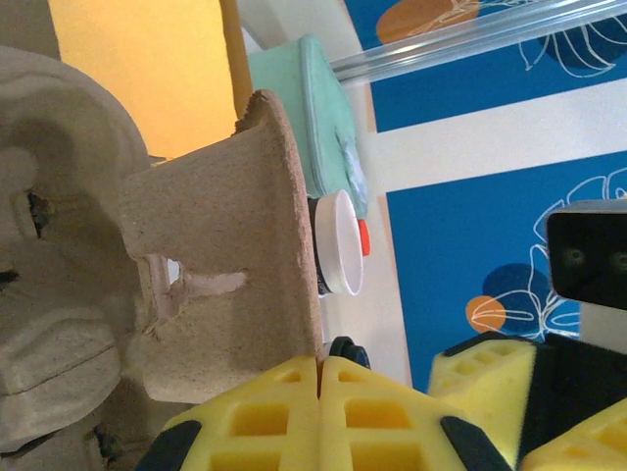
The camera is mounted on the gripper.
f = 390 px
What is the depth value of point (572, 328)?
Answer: roughly 58.9 cm
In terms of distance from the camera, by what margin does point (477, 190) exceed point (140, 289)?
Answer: roughly 48.9 cm
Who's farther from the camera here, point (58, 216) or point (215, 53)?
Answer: point (215, 53)
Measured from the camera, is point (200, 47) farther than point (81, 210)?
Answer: yep
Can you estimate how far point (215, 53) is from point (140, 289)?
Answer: roughly 25.7 cm
